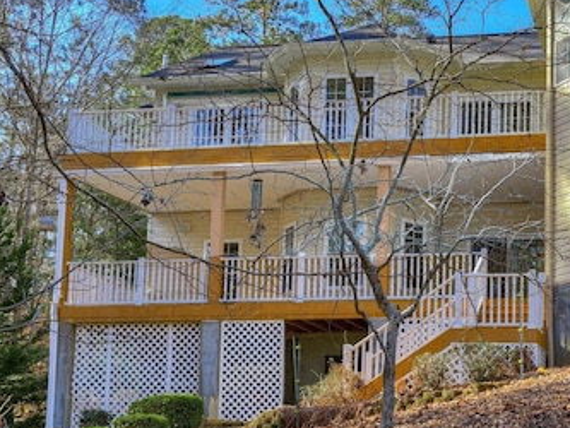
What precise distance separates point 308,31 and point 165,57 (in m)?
7.90

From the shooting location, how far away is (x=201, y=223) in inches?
880

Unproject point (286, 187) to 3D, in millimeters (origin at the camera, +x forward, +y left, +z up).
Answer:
(20361, -38, 518)

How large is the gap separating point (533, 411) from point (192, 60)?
41.4ft

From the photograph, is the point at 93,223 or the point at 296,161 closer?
the point at 296,161

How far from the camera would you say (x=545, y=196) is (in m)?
17.3

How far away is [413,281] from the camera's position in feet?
57.0

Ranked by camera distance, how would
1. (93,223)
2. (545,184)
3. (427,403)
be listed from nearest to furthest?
(427,403) < (545,184) < (93,223)

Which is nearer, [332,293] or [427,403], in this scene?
[427,403]

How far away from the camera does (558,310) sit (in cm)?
1568

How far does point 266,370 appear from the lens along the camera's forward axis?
17508mm

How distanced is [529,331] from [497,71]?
5.59m

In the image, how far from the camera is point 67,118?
1918cm

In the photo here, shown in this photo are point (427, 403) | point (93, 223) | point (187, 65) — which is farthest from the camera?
point (93, 223)

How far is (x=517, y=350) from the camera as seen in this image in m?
15.2

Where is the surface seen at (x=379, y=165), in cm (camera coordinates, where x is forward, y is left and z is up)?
(1719, -156, 81)

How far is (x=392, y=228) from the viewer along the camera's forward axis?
18748 millimetres

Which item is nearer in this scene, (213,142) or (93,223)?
(213,142)

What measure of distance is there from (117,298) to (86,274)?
37.0 inches

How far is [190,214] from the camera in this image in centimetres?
2249

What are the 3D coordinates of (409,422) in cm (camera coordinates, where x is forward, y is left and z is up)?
(1202, -145, -242)

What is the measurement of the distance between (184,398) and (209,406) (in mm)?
2694

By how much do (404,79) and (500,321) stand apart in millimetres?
5818
